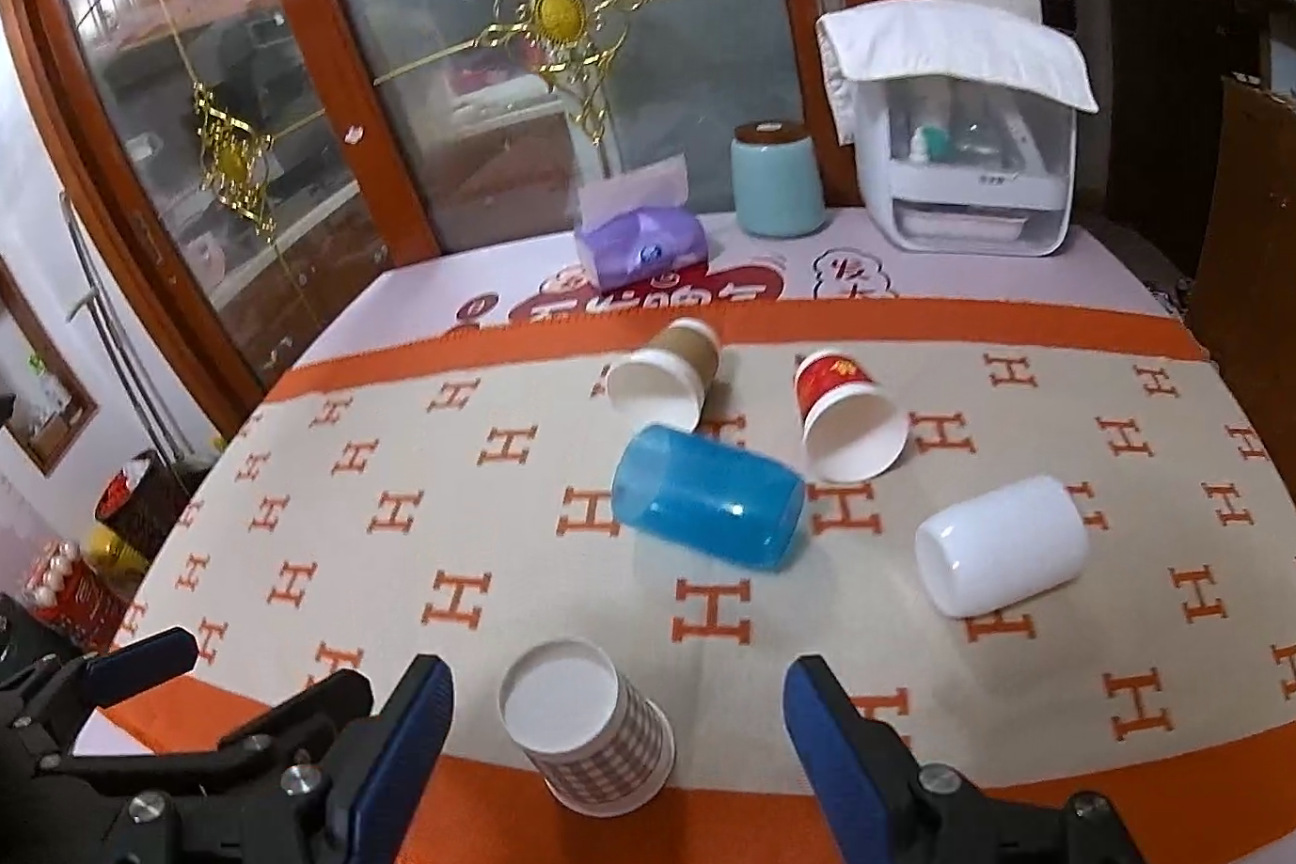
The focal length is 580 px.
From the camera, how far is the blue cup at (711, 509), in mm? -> 326 mm
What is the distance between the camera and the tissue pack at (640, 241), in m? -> 0.589 m
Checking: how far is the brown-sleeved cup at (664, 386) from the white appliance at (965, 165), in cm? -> 43.6 cm
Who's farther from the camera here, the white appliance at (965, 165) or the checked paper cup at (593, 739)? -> The white appliance
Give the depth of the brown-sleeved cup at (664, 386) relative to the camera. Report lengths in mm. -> 413 mm
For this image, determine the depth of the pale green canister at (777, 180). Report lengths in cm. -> 56.8 cm
